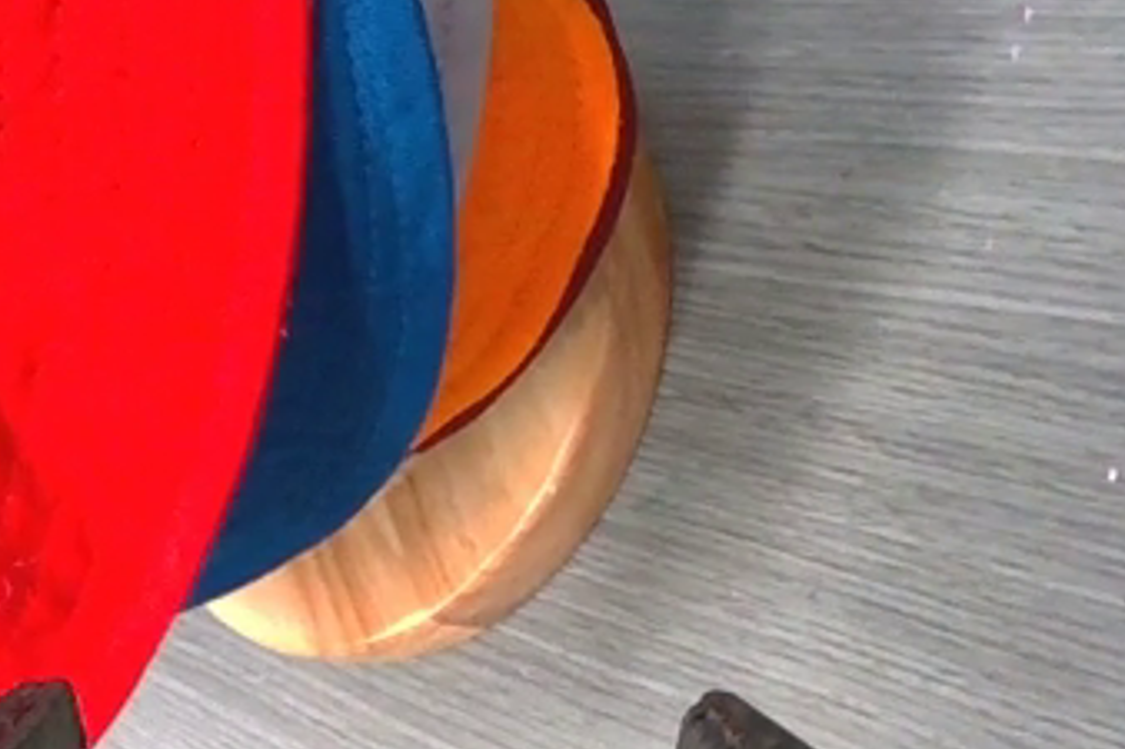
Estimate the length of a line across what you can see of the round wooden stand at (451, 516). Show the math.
Actual size ≈ 11.0 cm
Endpoints: (317, 657), (671, 286)
Apparent size = √((671 − 317)² + (657 − 286)²) = 513 px
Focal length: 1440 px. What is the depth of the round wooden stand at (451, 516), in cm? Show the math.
Distance from the camera = focal length × actual size / apparent size = 1440 × 11.0 / 513 = 30.9 cm
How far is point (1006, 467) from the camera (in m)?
0.243
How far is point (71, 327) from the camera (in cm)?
17.7
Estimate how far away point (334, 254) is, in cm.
18.5
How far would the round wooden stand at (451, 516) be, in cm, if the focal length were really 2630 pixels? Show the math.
Distance from the camera = focal length × actual size / apparent size = 2630 × 11.0 / 513 = 56.4 cm
